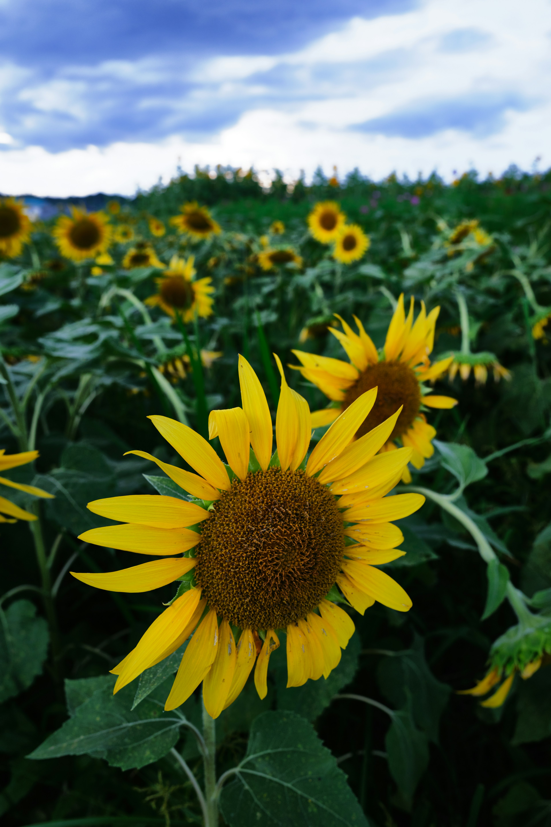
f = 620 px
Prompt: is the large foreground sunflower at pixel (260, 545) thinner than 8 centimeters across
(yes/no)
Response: no

